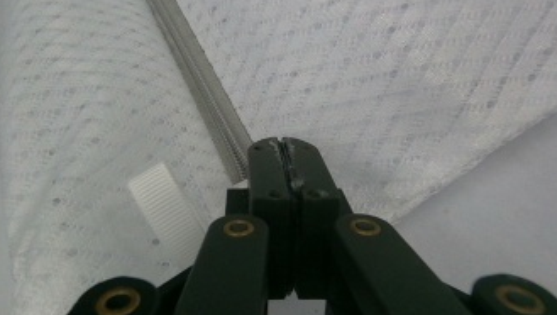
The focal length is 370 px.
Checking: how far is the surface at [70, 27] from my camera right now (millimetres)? approximately 141mm
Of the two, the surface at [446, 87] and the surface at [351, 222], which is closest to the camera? the surface at [351, 222]
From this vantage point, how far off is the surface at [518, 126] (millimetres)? approximately 105mm
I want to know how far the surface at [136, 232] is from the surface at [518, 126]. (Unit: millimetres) approximately 109mm
